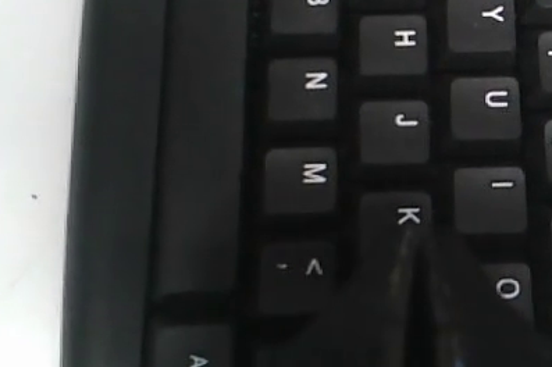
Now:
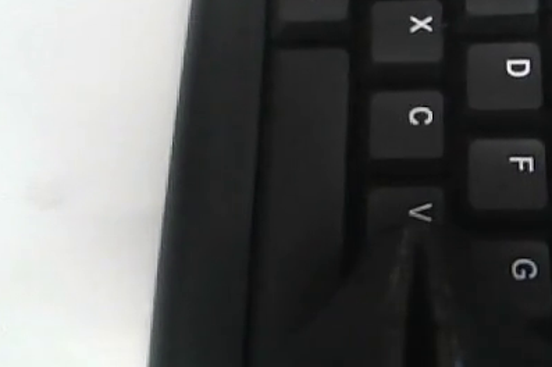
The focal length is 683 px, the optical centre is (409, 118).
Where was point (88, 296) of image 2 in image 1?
[20, 15]
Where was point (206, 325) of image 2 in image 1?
[130, 12]
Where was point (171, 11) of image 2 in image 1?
out of view
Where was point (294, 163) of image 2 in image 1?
out of view
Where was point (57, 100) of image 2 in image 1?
out of view
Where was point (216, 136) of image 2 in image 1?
out of view
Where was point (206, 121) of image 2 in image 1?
out of view
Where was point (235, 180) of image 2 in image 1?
out of view
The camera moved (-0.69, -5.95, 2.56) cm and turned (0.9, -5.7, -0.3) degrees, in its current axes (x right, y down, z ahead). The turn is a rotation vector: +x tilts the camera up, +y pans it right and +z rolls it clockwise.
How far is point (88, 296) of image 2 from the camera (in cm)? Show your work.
In image 1: (20, 15)
Lens distortion: small
Without the rotation = (20, 15) rotated by (-0.9, 5.7, 0.3) degrees = (107, 29)
Shift in y = 29 - 296 = -267 px
Pixels from centre = 29 - 118 = -89 px
Depth = (focal length × move down - pixels from centre × move ahead) / shift = (683 × (-5.95) - (-89) × 2.56) / (-267) = (-4063.85 - (-227.84)) / (-267) = -3836.01 / (-267) = 14.4 cm
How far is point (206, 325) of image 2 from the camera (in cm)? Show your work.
In image 1: (130, 12)
Lens distortion: small
Without the rotation = (130, 12) rotated by (-0.9, 5.7, 0.3) degrees = (207, 25)
Shift in y = 25 - 325 = -300 px
Pixels from centre = 25 - 118 = -93 px
Depth = (focal length × move down - pixels from centre × move ahead) / shift = (683 × (-5.95) - (-93) × 2.56) / (-300) = (-4063.85 - (-238.08)) / (-300) = -3825.77 / (-300) = 12.8 cm
